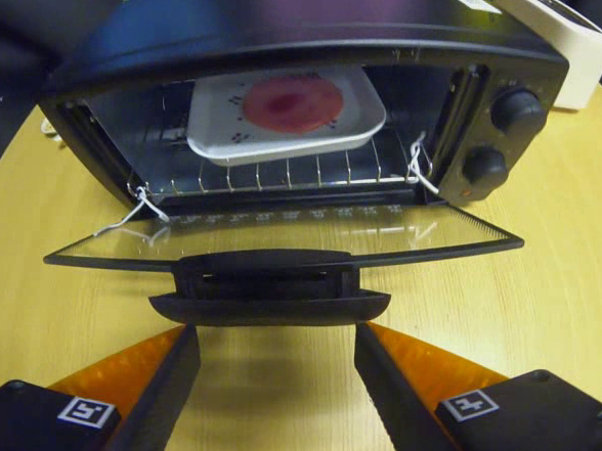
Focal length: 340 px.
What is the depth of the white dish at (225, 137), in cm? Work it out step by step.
Real size ≈ 16.1 cm
Edges: (188, 125), (381, 102)
Size in pixels = √((381 - 188)² + (125 - 102)²) = 194 px
Distance from the camera = focal length × real size / size in pixels = 340 × 16.1 / 194 = 28.2 cm
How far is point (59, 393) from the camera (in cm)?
6.9
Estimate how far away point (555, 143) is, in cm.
30.7
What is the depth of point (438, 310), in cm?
23.4
